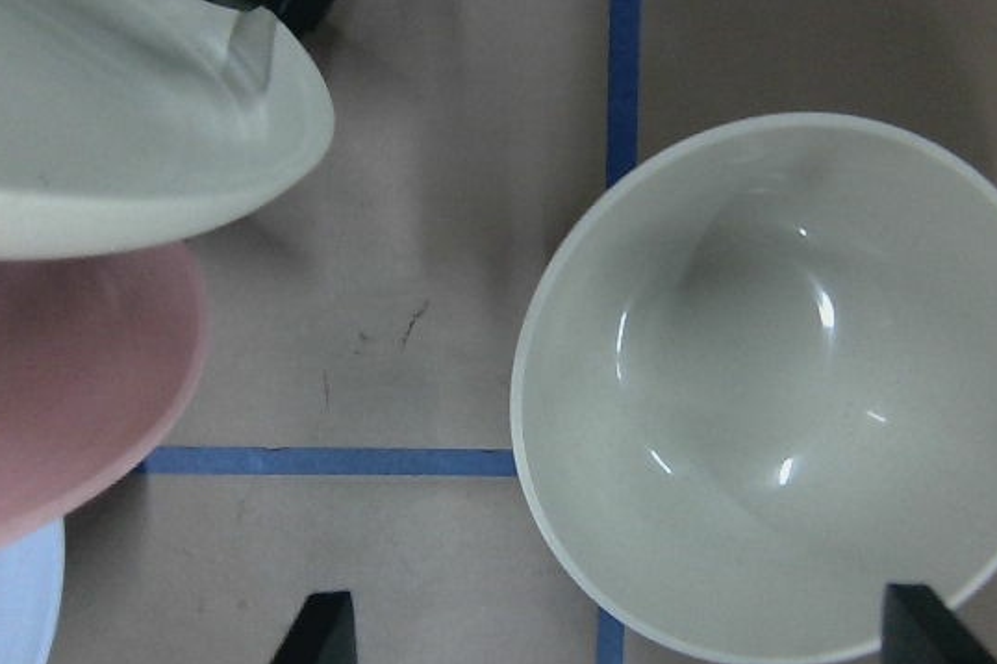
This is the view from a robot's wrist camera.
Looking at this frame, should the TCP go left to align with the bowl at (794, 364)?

nope

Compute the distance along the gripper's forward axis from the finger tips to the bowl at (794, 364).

0.142 metres

